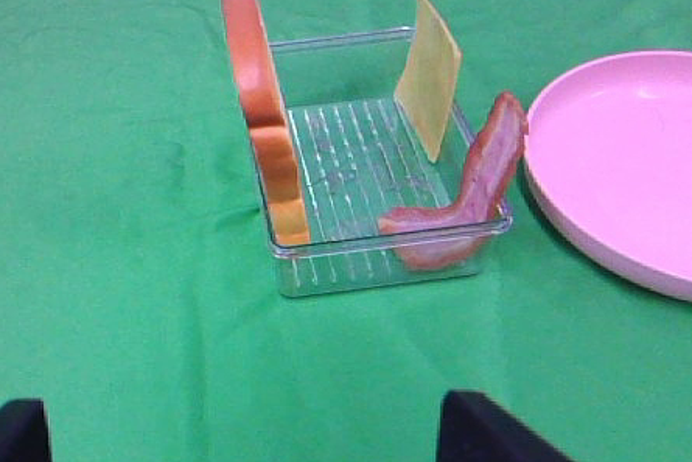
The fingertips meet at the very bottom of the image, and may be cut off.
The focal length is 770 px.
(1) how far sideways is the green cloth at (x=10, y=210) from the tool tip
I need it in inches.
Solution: 5.7 inches to the left
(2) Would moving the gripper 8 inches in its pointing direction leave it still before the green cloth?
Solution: yes
